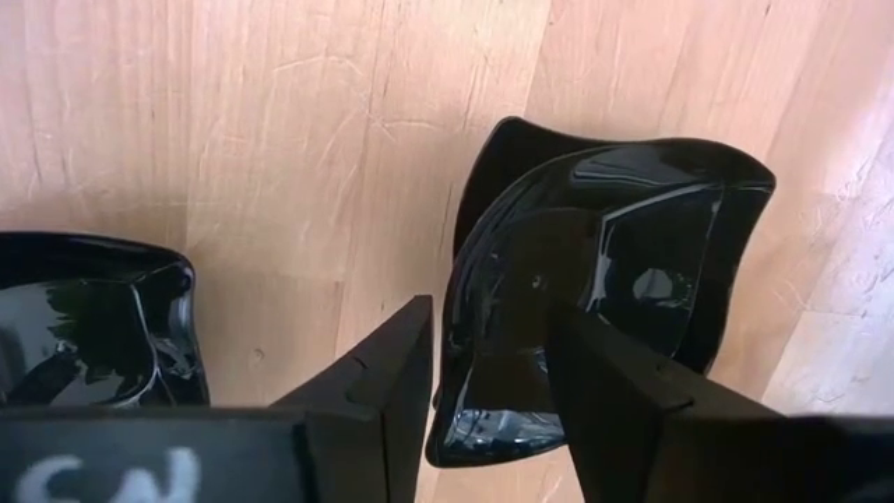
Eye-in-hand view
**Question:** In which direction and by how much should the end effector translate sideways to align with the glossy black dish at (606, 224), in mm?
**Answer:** right: 33 millimeters

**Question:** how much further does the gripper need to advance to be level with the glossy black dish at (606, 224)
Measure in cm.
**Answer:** 2.3 centimeters

